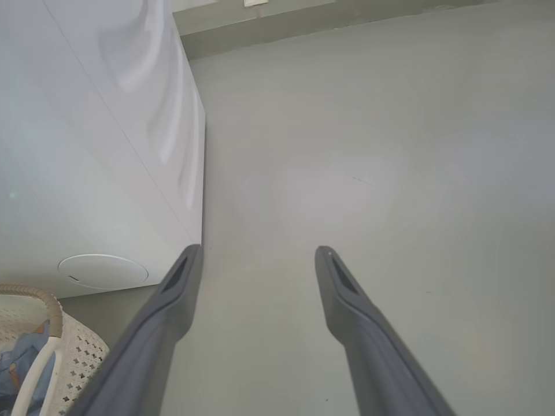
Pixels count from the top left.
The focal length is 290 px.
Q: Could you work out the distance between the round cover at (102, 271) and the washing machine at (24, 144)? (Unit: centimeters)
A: Close to 21.9 cm.
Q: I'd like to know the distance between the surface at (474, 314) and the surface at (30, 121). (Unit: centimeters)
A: It comes to 55.2 cm.
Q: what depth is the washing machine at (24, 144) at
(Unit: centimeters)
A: I'd say 20.2 cm.
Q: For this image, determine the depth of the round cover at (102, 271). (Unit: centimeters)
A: 36.5 cm from the camera.
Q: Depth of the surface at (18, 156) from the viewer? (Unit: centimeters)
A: Around 20.8 cm.
